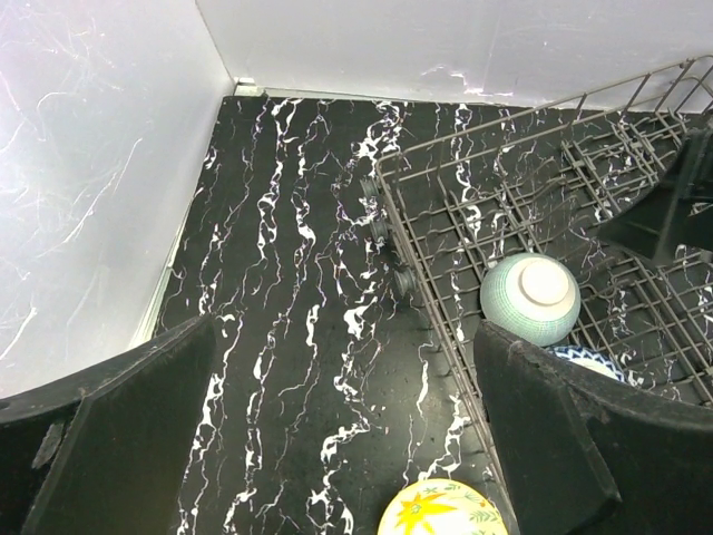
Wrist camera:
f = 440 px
### I need to know if the surface at 476,263 is closer than 8.9 inches to the camera. Write 1 for yes and 0 for no.
0

### How far does the camera sit from the surface at 577,337? Tell me briefly.
The scene depth at the surface at 577,337 is 19.8 inches.

### What distance separates the surface at 412,161 from the camera? Answer in a sentence.
Along the camera's viewing axis, the surface at 412,161 is 24.4 inches out.

### Can you estimate how far the surface at 162,421 is from the surface at 476,263? Answer in a sentence.
As the crow flies, the surface at 476,263 to the surface at 162,421 is 19.3 inches.

